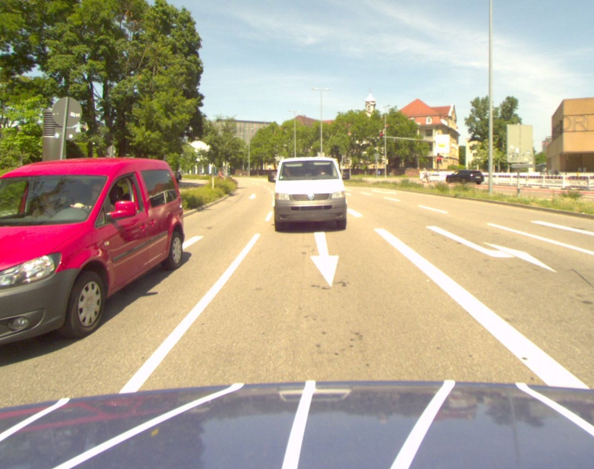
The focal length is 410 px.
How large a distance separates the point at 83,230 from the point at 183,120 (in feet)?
35.7

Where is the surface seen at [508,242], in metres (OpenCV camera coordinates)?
(4.65, 0.16, 8.94)

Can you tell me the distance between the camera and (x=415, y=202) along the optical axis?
2029 centimetres

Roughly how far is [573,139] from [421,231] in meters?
32.3

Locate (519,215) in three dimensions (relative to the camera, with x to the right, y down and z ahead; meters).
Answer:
(7.43, -0.63, 13.45)

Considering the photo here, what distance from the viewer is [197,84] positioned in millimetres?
35030

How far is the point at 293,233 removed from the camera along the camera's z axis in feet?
35.8

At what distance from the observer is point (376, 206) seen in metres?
18.5

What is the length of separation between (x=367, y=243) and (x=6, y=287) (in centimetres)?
724

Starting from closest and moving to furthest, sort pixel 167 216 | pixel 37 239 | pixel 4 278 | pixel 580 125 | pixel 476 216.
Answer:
pixel 4 278
pixel 37 239
pixel 167 216
pixel 476 216
pixel 580 125

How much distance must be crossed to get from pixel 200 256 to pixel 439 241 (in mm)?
5243

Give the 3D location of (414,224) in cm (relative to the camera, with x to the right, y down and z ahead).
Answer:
(353, -31, 1220)

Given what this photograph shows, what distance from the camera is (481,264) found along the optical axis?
715cm

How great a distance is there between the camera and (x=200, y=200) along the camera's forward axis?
757 inches

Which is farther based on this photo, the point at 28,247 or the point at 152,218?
the point at 152,218

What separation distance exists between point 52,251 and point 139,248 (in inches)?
56.3

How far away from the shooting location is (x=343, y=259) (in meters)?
7.91

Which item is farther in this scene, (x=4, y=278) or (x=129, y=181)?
(x=129, y=181)

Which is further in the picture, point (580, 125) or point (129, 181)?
point (580, 125)

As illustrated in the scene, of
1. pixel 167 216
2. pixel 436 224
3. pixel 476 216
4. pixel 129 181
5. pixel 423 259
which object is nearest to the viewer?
pixel 129 181

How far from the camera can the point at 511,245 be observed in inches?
339

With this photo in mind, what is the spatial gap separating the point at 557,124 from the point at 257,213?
1513 inches

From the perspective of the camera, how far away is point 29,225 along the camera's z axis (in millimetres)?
5423
